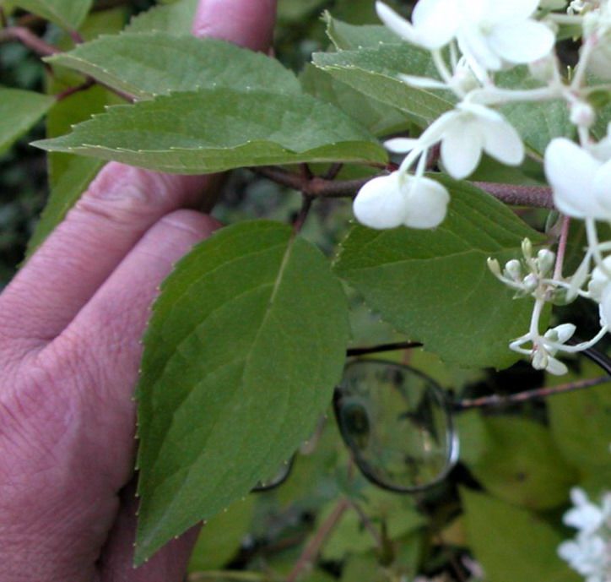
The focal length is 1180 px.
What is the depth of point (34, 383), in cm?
38.4
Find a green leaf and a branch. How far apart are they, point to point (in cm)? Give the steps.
Green leaf: at (221, 132), depth ~ 32.2 cm
Branch: at (354, 187), depth ~ 34.5 cm
Difference in the image plane ~ 3.9 cm
Depth difference = 34.5 - 32.2 = 2.3 cm
Straight-line distance = sqrt(difference in the image plane**2 + depth difference**2) = sqrt(3.9**2 + 2.3**2) = 4.5 cm
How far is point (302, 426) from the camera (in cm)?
34.7
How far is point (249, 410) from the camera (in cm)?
35.1
